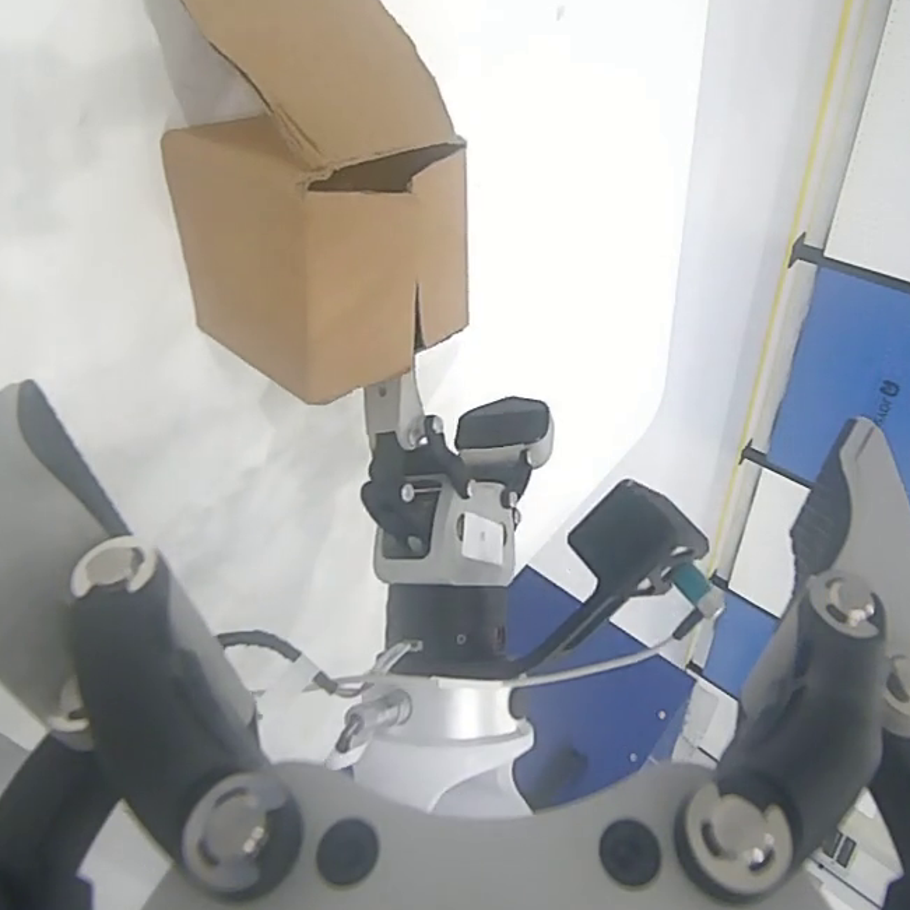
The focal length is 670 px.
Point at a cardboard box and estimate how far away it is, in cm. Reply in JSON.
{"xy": [323, 238], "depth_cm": 21.2}
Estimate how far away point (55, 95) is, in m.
0.208
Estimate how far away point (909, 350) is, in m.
3.151
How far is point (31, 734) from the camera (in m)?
0.296
